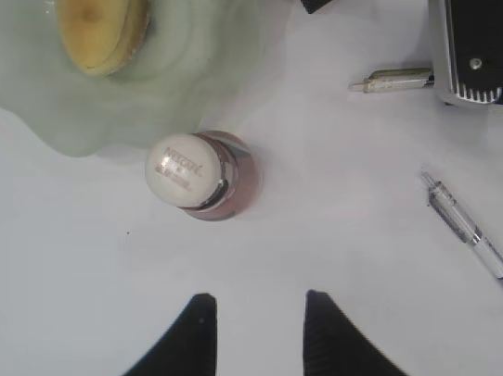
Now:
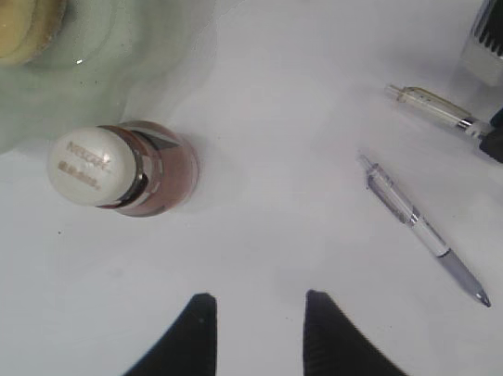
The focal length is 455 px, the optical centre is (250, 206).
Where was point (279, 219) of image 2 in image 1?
[338, 231]
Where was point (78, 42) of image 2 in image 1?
[157, 56]
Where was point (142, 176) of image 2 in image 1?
[223, 182]
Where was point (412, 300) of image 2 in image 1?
[470, 321]
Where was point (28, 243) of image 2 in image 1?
[99, 240]
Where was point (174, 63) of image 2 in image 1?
[245, 77]
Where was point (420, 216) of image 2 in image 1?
[483, 236]
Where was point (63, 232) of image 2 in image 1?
[132, 232]
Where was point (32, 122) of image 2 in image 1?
[114, 129]
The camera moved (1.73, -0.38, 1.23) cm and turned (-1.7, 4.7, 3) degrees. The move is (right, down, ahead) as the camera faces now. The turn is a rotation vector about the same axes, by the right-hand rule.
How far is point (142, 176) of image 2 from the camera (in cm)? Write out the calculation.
In image 1: (223, 182)
Lens distortion: small
Corrected for the turn = (223, 182) rotated by (1.7, -4.7, -3) degrees = (184, 171)
Disparity in x = 184 - 142 = 42 px
Pixels from centre = 184 - 250 = -66 px
Depth = (focal length × move right - pixels from centre × move ahead) / disparity = (455 × 1.73 - (-66) × 1.23) / 42 = (787.15 - (-81.18)) / 42 = 868.33 / 42 = 20.7 cm
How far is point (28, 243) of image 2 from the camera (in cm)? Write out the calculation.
In image 1: (99, 240)
Lens distortion: small
Corrected for the turn = (99, 240) rotated by (1.7, -4.7, -3) degrees = (58, 236)
Disparity in x = 58 - 28 = 30 px
Pixels from centre = 58 - 250 = -192 px
Depth = (focal length × move right - pixels from centre × move ahead) / disparity = (455 × 1.73 - (-192) × 1.23) / 30 = (787.15 - (-236.16)) / 30 = 1023.31 / 30 = 34.1 cm
